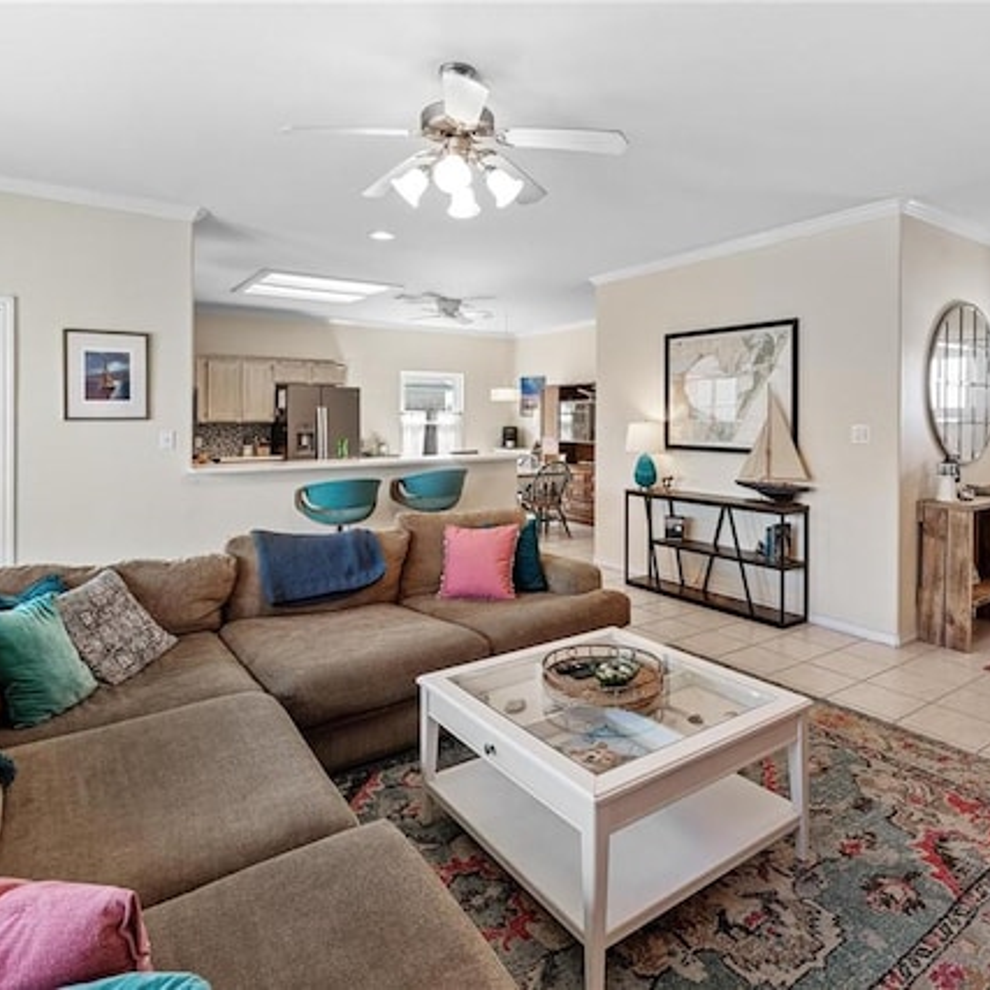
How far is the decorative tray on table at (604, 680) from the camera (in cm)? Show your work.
Endpoints: (541, 667), (666, 682)
True size ≈ 39.7 cm
Size in the image = sqrt((666 - 541)^2 + (682 - 667)^2) = 126 px
Focal length ≈ 710 px
Distance = focal length * true size / size in the image = 710 * 39.7 / 126 = 223.7 cm
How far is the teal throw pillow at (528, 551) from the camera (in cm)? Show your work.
Endpoints: (526, 519), (537, 593)
True size ≈ 39.5 cm
Size in the image = sqrt((537 - 526)^2 + (593 - 519)^2) = 75 px
Distance = focal length * true size / size in the image = 710 * 39.5 / 75 = 373.9 cm
